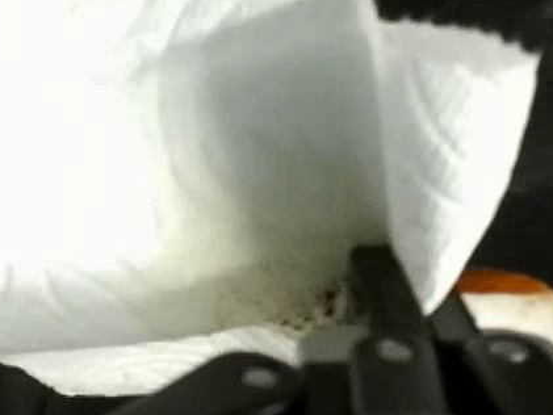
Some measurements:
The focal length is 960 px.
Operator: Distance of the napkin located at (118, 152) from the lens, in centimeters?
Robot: About 16.7 centimeters.
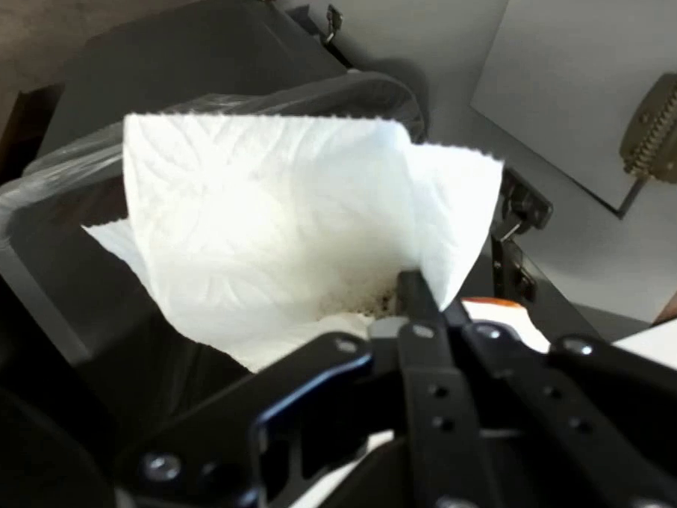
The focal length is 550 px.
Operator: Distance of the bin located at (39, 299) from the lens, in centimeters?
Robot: About 49.2 centimeters.
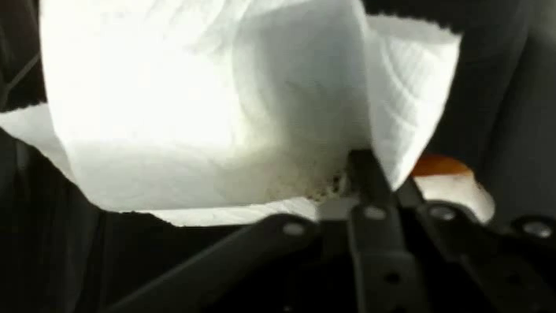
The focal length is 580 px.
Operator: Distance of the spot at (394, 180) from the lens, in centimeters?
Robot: About 15.2 centimeters.
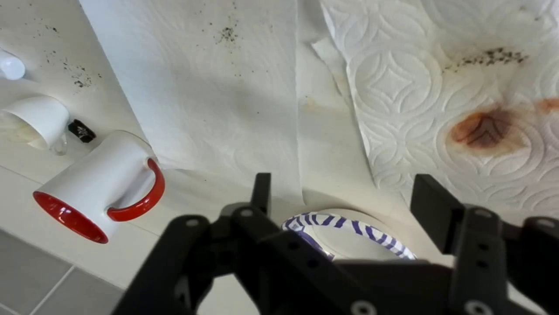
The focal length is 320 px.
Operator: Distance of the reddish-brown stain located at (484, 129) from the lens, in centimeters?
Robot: About 20.4 centimeters.
